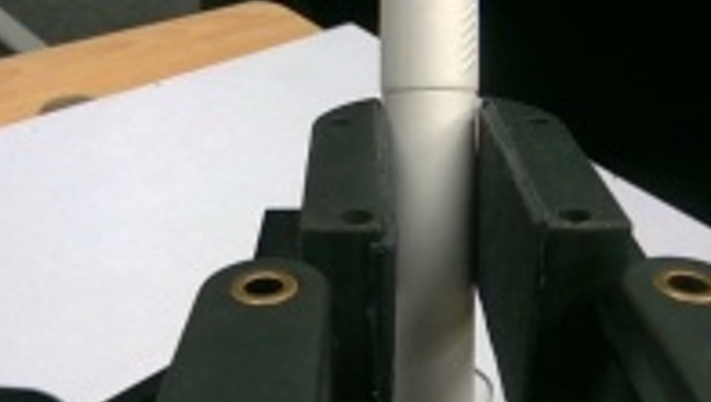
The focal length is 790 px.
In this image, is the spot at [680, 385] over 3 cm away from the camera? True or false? True.
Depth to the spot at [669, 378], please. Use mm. 64 mm.
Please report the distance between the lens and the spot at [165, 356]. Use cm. 35 cm.
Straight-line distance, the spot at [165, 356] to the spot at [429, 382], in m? 0.27 m.
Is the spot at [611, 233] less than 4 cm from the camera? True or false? False.
